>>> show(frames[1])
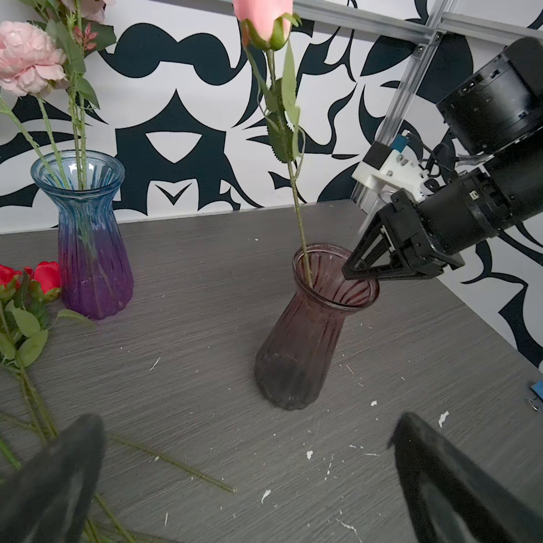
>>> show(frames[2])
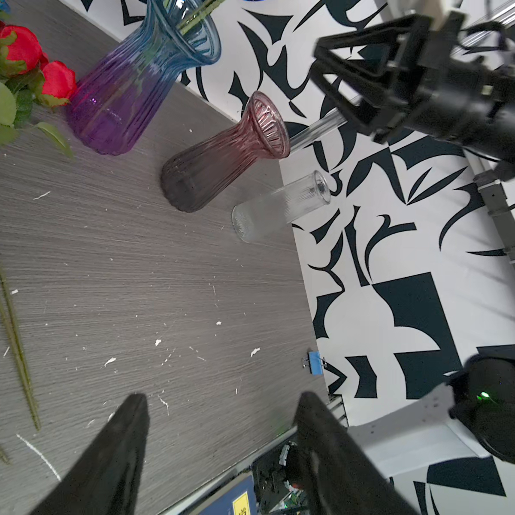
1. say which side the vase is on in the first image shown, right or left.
left
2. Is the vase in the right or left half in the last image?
left
